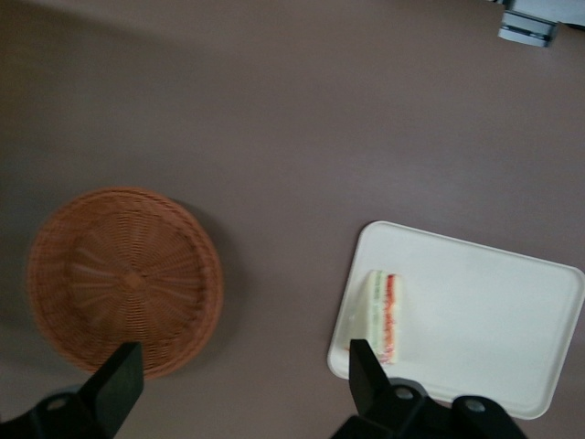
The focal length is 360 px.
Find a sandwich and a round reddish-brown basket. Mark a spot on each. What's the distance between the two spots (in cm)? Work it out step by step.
Sandwich: at (385, 315), depth ≈ 56.8 cm
Round reddish-brown basket: at (124, 279), depth ≈ 56.4 cm
Difference across the image ≈ 42.1 cm
Depth difference = 56.8 - 56.4 = 0.4 cm
Distance = √(difference across the image² + depth difference²) = √(42.1² + 0.4²) = 42.1 cm
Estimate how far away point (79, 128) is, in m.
0.555
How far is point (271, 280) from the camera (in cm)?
57.1
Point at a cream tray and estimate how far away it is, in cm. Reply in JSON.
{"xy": [485, 319], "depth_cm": 57.3}
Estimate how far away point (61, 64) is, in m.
0.549
